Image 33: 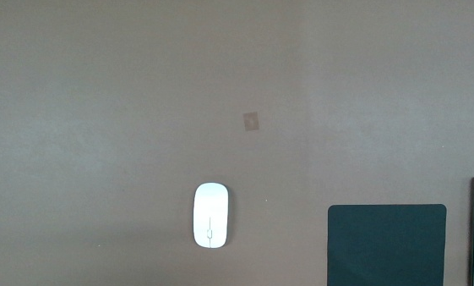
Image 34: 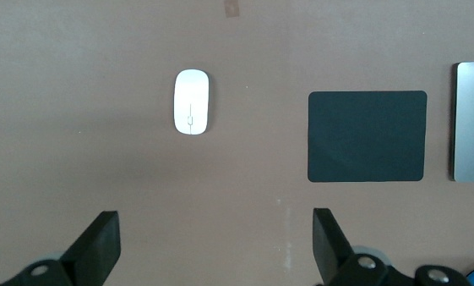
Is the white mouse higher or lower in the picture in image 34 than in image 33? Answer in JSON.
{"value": "higher"}
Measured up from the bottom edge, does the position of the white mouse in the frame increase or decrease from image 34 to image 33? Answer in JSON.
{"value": "decrease"}
